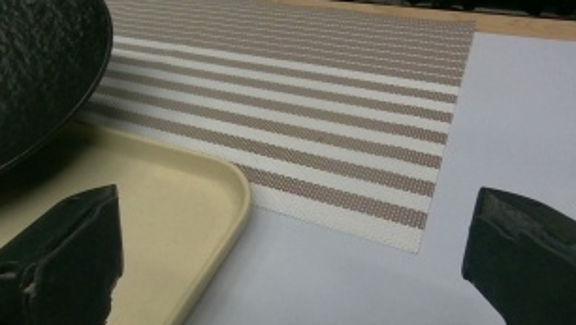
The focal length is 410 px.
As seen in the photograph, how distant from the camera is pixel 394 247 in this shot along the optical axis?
181 mm

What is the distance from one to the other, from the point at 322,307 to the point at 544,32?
33.6 centimetres

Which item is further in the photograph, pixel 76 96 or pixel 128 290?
pixel 76 96

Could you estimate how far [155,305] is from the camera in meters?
0.158

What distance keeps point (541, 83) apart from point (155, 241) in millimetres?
262

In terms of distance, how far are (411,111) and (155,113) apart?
16.5cm

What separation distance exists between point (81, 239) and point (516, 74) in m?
0.305

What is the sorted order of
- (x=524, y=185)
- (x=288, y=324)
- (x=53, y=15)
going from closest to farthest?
1. (x=288, y=324)
2. (x=524, y=185)
3. (x=53, y=15)

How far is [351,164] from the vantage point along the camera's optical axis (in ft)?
0.738

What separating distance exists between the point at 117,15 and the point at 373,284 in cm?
38.5

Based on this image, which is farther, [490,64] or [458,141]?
[490,64]

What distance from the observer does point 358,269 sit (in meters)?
0.173

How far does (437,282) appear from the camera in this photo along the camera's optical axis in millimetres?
167

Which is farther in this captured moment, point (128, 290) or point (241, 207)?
point (241, 207)

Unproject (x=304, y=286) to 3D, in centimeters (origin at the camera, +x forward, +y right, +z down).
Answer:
(16.7, 0.6, 5.1)

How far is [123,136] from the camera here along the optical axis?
0.229 m

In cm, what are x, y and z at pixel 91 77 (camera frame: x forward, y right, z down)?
(23.1, -11.4, -4.9)

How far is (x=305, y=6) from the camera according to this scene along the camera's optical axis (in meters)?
0.422

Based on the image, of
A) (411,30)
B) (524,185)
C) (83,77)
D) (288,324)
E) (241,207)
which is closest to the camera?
(288,324)

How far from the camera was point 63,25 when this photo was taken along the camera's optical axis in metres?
0.249

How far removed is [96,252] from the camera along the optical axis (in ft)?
0.245

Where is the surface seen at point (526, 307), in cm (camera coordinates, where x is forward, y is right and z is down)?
(7.4, 4.2, 2.6)

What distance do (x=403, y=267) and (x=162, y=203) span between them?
117 mm
